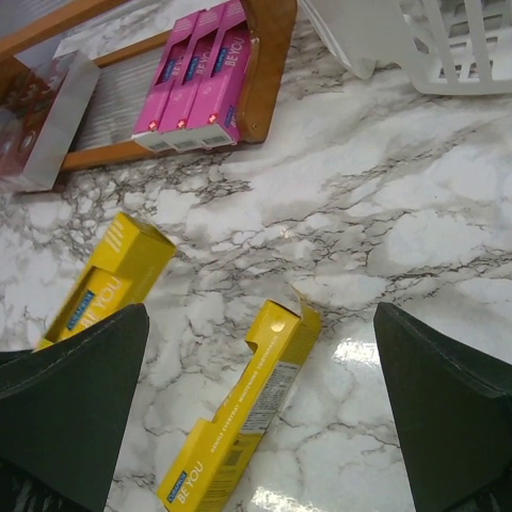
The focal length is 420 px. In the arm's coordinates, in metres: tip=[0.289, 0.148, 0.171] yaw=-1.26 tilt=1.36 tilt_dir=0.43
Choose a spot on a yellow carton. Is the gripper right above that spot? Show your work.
Yellow carton: pixel (201, 480)
Spot straight below the gripper: (387, 380)
Gap right in the picture ~ -0.121 m
Gap up in the picture ~ -0.058 m
Picture right, in the arm's axes = (cos(yaw), sin(yaw)) = (cos(-1.26), sin(-1.26)) = (0.306, -0.952)
Picture up, in the arm's axes = (-sin(yaw), cos(yaw)) = (0.952, 0.306)
Move = gap right * picture right + gap up * picture up = -0.121 * (0.306, -0.952) + (-0.058) * (0.952, 0.306) = (-0.092, 0.097) m
New position = tip + move = (0.289, 0.148) + (-0.092, 0.097) = (0.197, 0.245) m
Distance to move = sqrt((-0.092)**2 + 0.097**2) = 0.134 m
Lined up (within 0.02 m)? 0.134 >= 0.02, so no
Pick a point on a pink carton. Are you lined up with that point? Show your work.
Pink carton: pixel (146, 136)
Spot straight below the gripper: (387, 380)
Gap right in the picture ~ -0.192 m
Gap up in the picture ~ 0.243 m
Picture right, in the arm's axes = (cos(yaw), sin(yaw)) = (cos(-1.26), sin(-1.26)) = (0.306, -0.952)
Picture up, in the arm's axes = (-sin(yaw), cos(yaw)) = (0.952, 0.306)
Move = gap right * picture right + gap up * picture up = -0.192 * (0.306, -0.952) + 0.243 * (0.952, 0.306) = (0.173, 0.257) m
New position = tip + move = (0.289, 0.148) + (0.173, 0.257) = (0.462, 0.405) m
Distance to move = sqrt(0.173**2 + 0.257**2) = 0.310 m
Lined up (within 0.02 m)? 0.310 >= 0.02, so no
